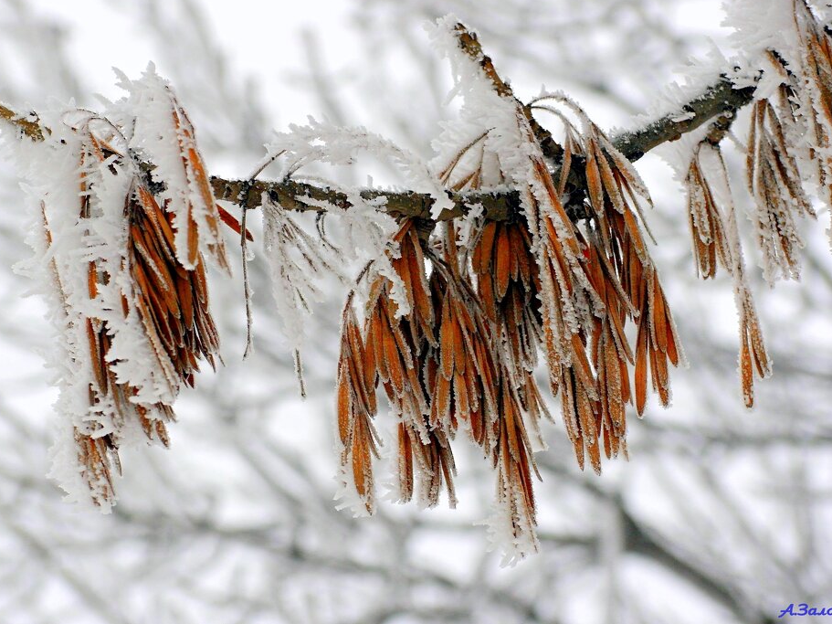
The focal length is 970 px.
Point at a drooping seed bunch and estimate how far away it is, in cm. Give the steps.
Location: (510, 314)
Opposite edges: (426, 502), (593, 125)
Size in the image = sqrt((593 - 426)^2 + (502 - 125)^2) = 412 px
Actual size ≈ 15.0 cm
Depth = focal length * actual size / size in the image = 970 * 15.0 / 412 = 35.3 cm
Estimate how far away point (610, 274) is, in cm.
34.7
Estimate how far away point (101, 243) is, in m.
0.31
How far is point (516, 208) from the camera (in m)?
0.35
